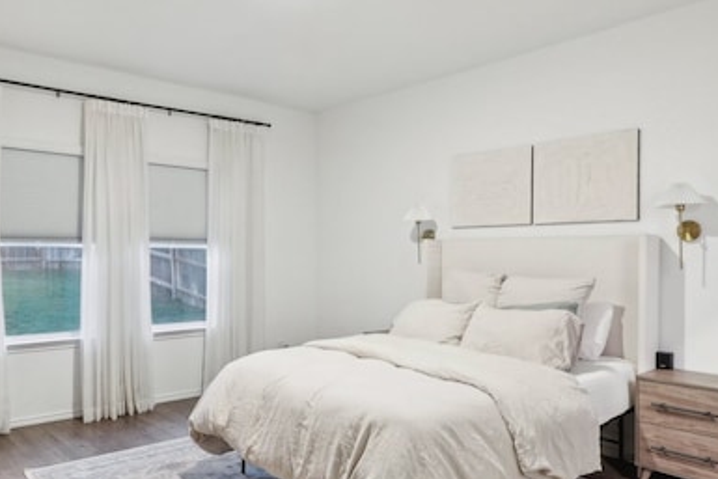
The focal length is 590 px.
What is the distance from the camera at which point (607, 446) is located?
12.2 ft

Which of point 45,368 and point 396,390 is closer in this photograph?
point 396,390

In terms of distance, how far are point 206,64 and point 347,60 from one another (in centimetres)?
111

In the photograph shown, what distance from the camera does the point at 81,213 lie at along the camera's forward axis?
183 inches

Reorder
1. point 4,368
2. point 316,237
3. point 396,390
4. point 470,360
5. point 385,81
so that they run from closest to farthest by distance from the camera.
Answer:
point 396,390 < point 470,360 < point 4,368 < point 385,81 < point 316,237

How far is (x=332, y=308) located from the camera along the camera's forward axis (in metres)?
5.88

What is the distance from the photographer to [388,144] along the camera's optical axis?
538 centimetres

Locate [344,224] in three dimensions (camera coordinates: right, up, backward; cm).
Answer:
(-15, 14, -581)

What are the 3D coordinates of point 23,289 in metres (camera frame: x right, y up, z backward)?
(-2.72, -0.41, -4.69)

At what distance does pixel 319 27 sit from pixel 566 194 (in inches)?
77.8

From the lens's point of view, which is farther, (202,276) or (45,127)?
(202,276)

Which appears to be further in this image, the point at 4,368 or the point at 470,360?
the point at 4,368

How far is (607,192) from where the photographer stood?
3.81 metres

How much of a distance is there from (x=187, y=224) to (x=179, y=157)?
0.59m

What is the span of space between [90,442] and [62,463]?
0.39 m

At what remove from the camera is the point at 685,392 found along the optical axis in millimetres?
3025

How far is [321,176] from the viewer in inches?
241

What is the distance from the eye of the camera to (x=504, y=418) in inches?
96.6

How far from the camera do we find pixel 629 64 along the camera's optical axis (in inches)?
149

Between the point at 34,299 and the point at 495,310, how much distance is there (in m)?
3.59

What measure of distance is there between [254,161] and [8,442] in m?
3.06

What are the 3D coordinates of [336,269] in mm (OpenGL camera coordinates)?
(-227, -309, -5877)

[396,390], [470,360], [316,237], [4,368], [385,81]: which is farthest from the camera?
[316,237]
